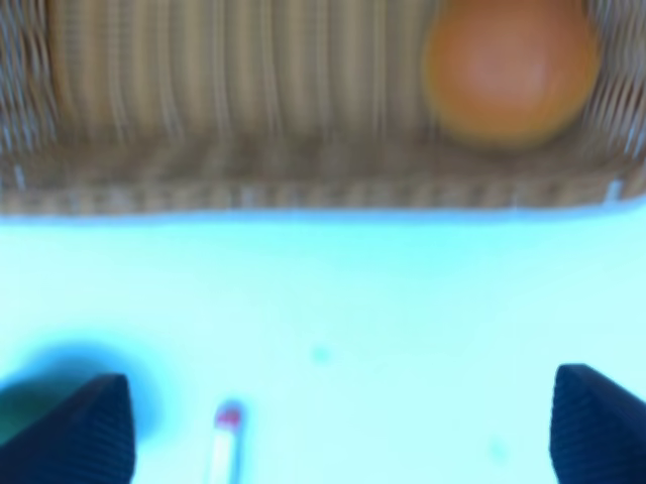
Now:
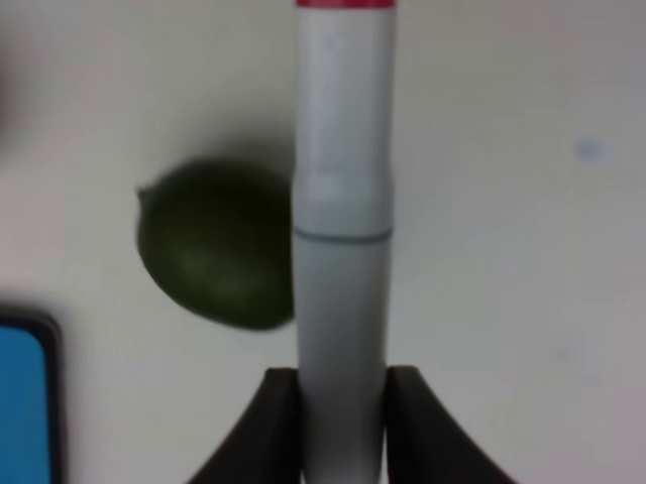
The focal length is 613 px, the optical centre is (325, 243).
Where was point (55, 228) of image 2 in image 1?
out of view
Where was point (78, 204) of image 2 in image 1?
out of view
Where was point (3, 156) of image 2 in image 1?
out of view
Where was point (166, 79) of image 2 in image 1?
[10, 314]
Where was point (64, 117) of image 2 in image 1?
out of view
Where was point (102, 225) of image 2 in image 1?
out of view
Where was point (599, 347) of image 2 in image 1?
out of view
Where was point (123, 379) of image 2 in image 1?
out of view
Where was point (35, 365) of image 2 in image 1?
out of view
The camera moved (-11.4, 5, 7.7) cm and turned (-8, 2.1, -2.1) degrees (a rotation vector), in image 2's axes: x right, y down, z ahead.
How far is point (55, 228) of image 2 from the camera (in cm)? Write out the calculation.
Same point in image 1: out of view, so can't triangulate
Estimated depth ≈ 26.4 cm
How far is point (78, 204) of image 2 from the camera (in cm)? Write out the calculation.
Same point in image 1: out of view, so can't triangulate
Estimated depth ≈ 26.0 cm
